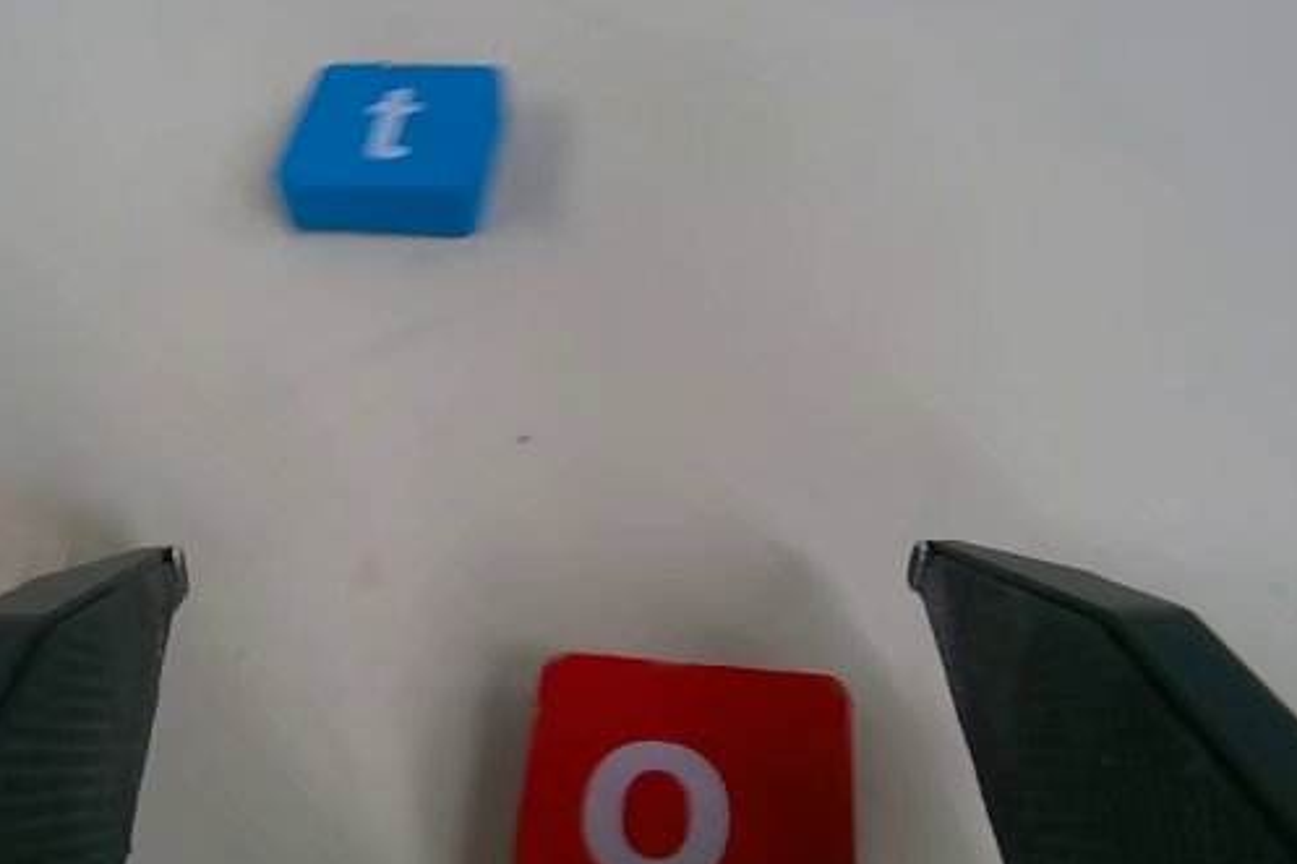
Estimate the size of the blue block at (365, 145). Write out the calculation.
Physical size: about 3.3 cm
Opposite edges: (290, 141), (493, 152)
Apparent size = sqrt((493 - 290)^2 + (152 - 141)^2) = 203 px
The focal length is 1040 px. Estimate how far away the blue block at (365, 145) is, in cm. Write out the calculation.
Depth = focal length * physical size / apparent size = 1040 * 3.3 / 203 = 16.9 cm
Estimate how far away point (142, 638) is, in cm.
9.3
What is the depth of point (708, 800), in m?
0.100
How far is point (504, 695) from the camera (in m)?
0.118
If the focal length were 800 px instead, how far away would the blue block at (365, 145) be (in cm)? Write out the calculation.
Depth = focal length * physical size / apparent size = 800 * 3.3 / 203 = 13.0 cm
